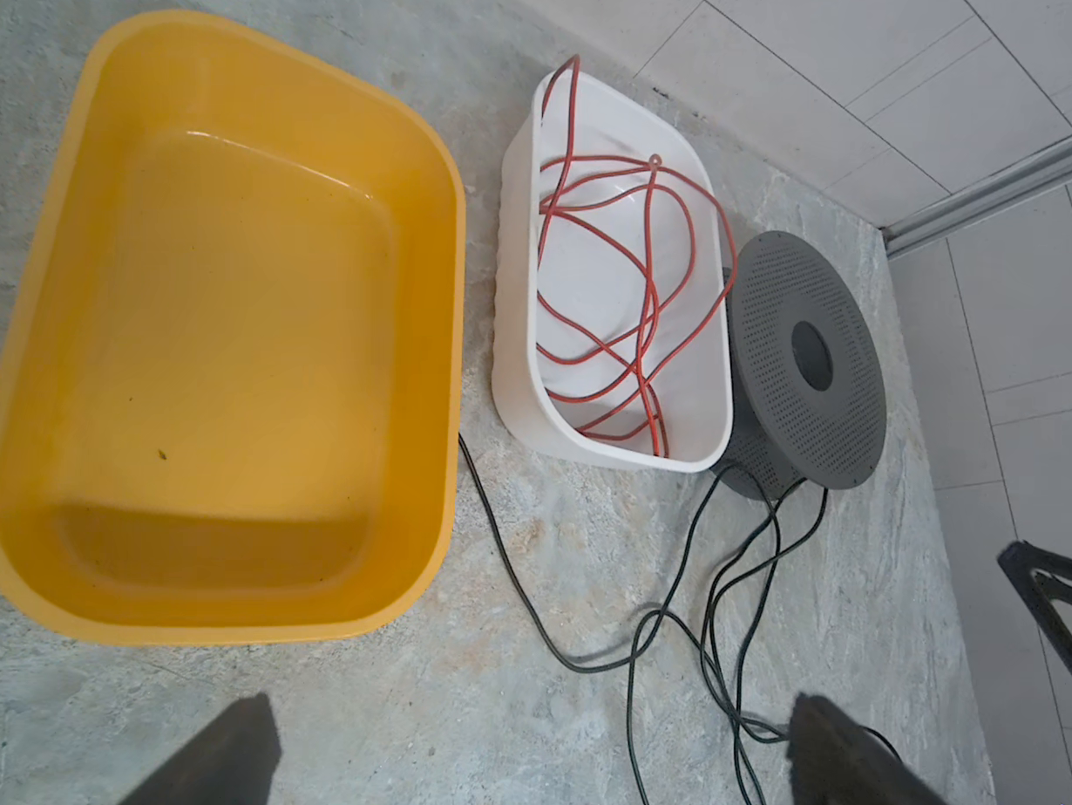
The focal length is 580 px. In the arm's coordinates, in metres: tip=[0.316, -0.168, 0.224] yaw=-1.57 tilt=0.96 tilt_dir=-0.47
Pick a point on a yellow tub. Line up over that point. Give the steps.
Yellow tub: at (213, 482)
Spot straight below the gripper: (258, 665)
Offset right in the picture ≈ -0.030 m
Offset up in the picture ≈ 0.073 m
Picture right, in the arm's axes = (cos(yaw), sin(yaw)) = (cos(-1.57), sin(-1.57)) = (0.001, -1.000)
Picture up, in the arm's axes = (-sin(yaw), cos(yaw)) = (1.000, 0.001)
Move = offset right × picture right + offset up × picture up = -0.030 × (0.001, -1.000) + 0.073 × (1.000, 0.001) = (0.073, 0.030) m
Goal = tip + move = (0.316, -0.168) + (0.073, 0.030) = (0.389, -0.138) m
Distance to move = √(0.073² + 0.030²) = 0.079 m
Already lined up (within 0.02 m)? 0.079 ≥ 0.02, so no
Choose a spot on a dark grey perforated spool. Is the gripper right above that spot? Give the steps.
Dark grey perforated spool: at (800, 341)
Spot straight below the gripper: (258, 665)
Offset right in the picture ≈ 0.362 m
Offset up in the picture ≈ 0.212 m
Picture right, in the arm's axes = (cos(yaw), sin(yaw)) = (cos(-1.57), sin(-1.57)) = (0.001, -1.000)
Picture up, in the arm's axes = (-sin(yaw), cos(yaw)) = (1.000, 0.001)
Move = offset right × picture right + offset up × picture up = 0.362 × (0.001, -1.000) + 0.212 × (1.000, 0.001) = (0.212, -0.362) m
Goal = tip + move = (0.316, -0.168) + (0.212, -0.362) = (0.528, -0.530) m
Distance to move = √(0.212² + (-0.362)²) = 0.420 m
Lined up (within 0.02 m)? 0.420 ≥ 0.02, so no
